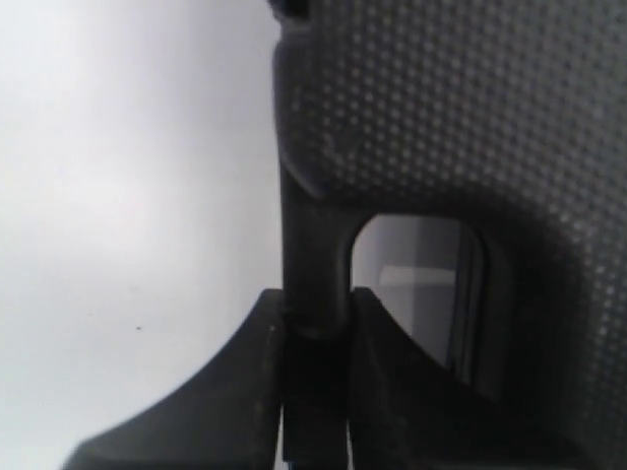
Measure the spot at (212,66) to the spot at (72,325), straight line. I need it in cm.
9.8 centimeters
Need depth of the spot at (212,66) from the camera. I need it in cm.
13.3 centimeters
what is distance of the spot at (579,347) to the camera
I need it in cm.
8.1 centimeters
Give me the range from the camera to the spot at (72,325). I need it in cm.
16.8 centimeters
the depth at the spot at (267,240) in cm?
14.8 centimeters
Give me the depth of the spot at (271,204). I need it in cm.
14.4 centimeters
